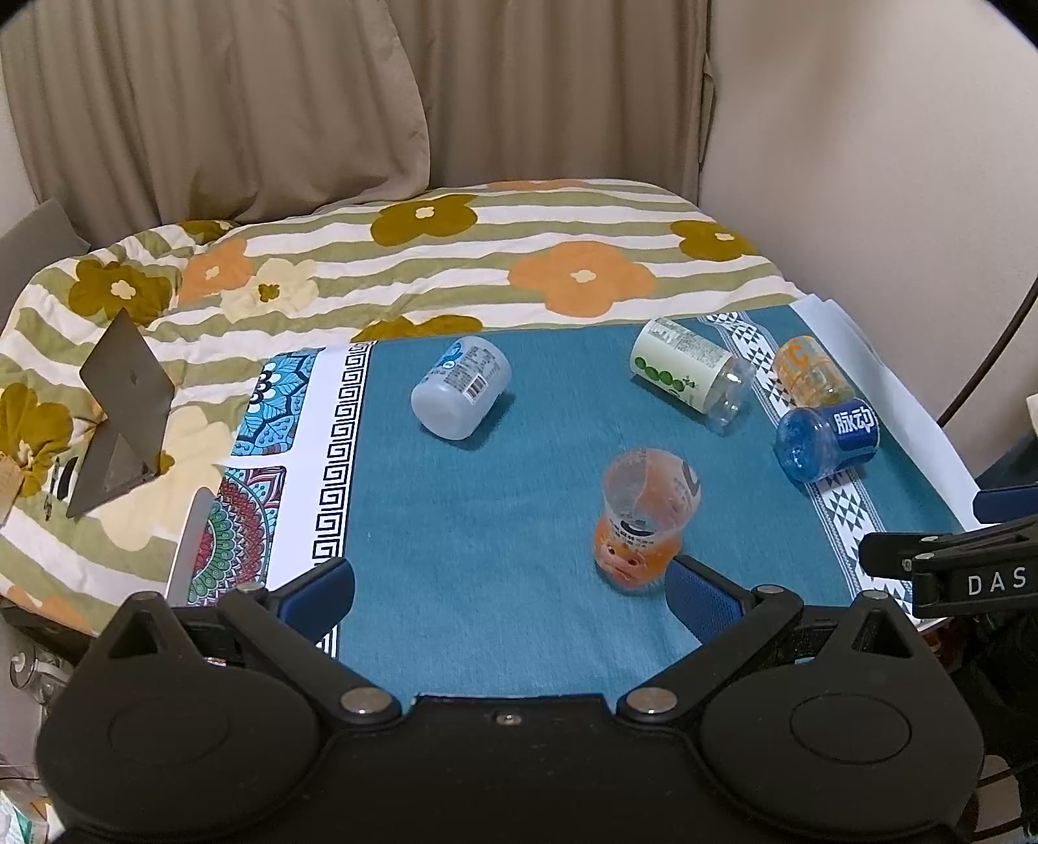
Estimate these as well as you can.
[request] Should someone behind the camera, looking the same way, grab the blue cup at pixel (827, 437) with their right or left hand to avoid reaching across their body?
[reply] right
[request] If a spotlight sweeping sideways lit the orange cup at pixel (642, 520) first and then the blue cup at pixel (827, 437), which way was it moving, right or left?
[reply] right
